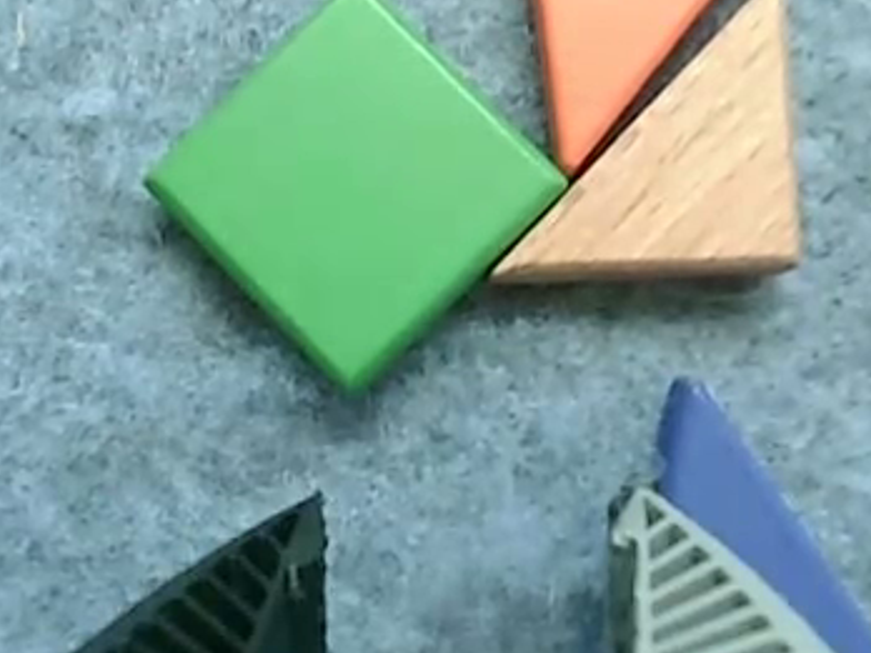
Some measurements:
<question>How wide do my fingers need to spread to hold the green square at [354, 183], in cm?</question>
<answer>3.4 cm wide.</answer>
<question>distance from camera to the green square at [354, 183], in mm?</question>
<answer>Somewhere near 128 mm.</answer>
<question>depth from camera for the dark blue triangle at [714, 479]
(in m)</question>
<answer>Around 0.124 m.</answer>
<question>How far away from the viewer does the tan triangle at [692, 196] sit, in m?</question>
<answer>That's 0.127 m.</answer>
